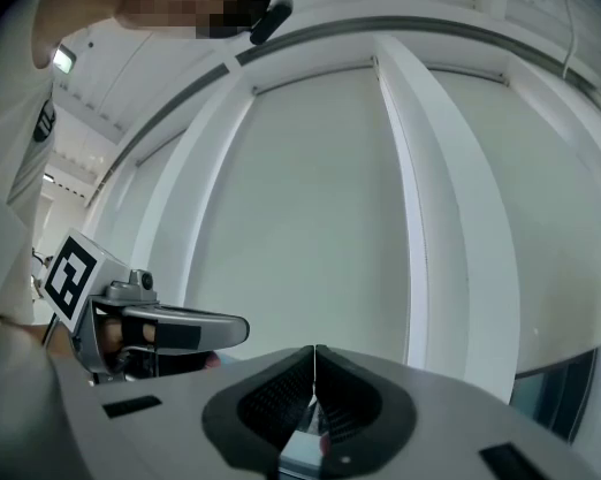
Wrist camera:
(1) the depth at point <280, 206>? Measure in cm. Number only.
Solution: 53.7
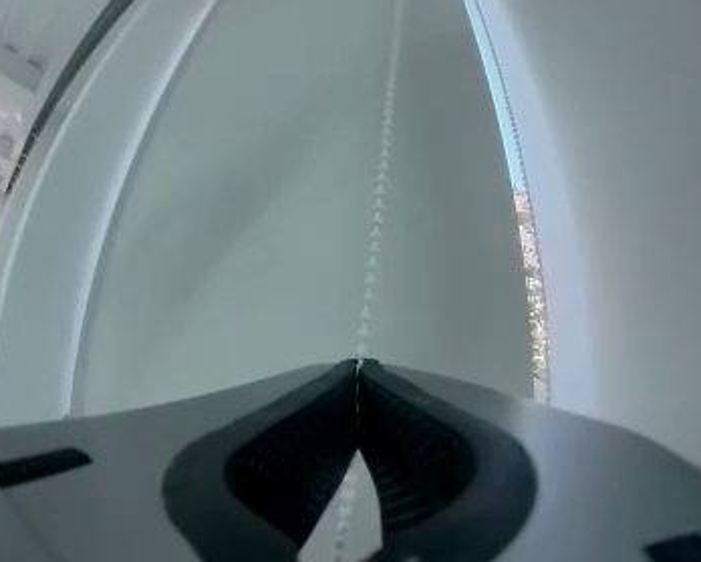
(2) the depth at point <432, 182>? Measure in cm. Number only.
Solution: 23.2
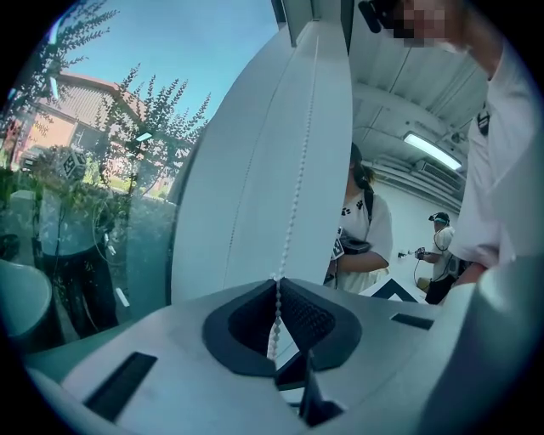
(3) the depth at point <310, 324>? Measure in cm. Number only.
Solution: 6.5
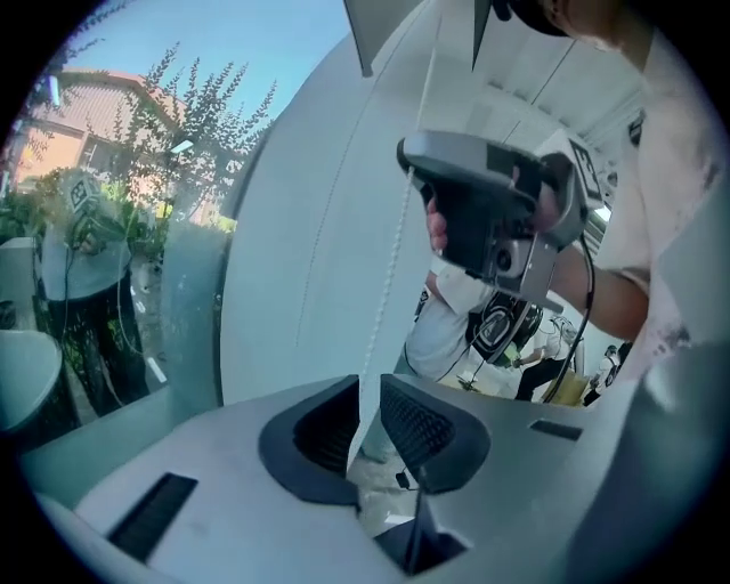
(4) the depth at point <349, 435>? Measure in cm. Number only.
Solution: 8.1
